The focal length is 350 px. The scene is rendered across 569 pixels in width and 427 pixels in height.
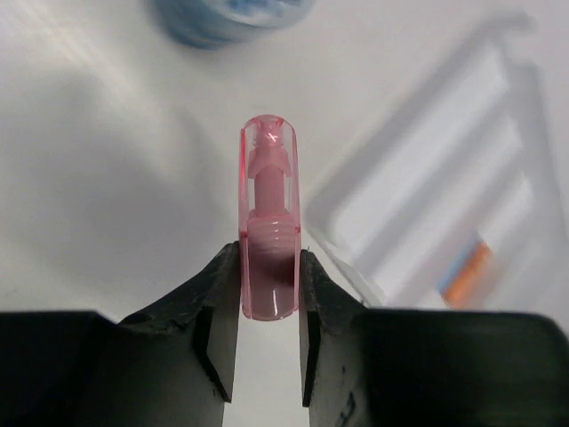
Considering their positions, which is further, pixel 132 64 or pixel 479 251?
pixel 479 251

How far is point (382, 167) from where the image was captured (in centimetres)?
30.6

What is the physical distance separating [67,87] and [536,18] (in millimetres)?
450

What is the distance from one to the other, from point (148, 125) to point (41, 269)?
10.1 cm

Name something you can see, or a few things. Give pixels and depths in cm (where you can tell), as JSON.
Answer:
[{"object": "clear pink capsule", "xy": [268, 222]}, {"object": "blue-white roll", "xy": [232, 13], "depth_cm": 14.3}]

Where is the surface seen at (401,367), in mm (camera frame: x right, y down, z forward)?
(10, 13, 31)

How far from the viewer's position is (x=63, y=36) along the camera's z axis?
0.171 metres

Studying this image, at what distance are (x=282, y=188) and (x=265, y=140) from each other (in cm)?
1.8

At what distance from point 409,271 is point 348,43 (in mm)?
232

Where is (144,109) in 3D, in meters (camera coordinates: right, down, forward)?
(-0.080, -0.061, 0.199)

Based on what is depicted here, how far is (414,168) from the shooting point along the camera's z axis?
1.076 feet

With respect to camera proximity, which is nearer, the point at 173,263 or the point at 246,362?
the point at 173,263

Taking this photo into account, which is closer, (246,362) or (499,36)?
(246,362)

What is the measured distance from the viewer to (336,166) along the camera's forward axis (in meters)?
0.280

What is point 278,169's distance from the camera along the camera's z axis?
5.04 inches

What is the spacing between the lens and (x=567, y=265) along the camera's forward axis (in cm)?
62.1

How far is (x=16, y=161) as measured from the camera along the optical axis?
0.573 feet

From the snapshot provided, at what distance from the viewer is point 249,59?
22.2 cm
